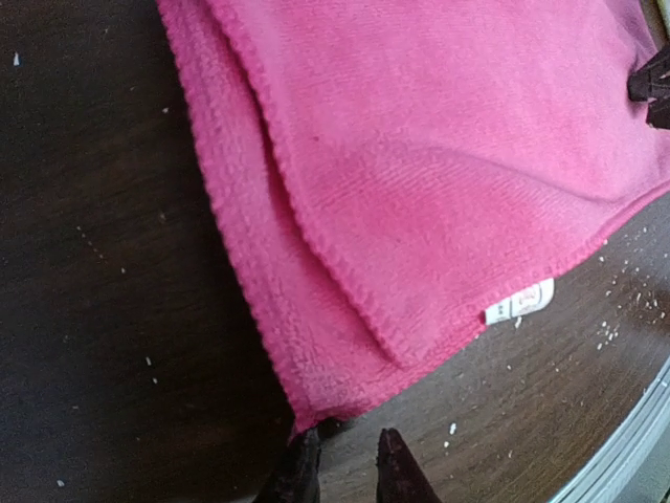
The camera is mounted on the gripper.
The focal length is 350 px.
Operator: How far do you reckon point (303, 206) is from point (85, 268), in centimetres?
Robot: 5.9cm
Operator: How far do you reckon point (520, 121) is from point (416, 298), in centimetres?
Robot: 7.2cm
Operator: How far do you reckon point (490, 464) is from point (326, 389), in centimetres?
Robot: 11.4cm
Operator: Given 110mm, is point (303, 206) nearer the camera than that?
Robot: yes
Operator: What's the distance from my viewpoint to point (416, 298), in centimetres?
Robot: 8.9cm
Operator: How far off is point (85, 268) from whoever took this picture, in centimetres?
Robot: 7.3cm
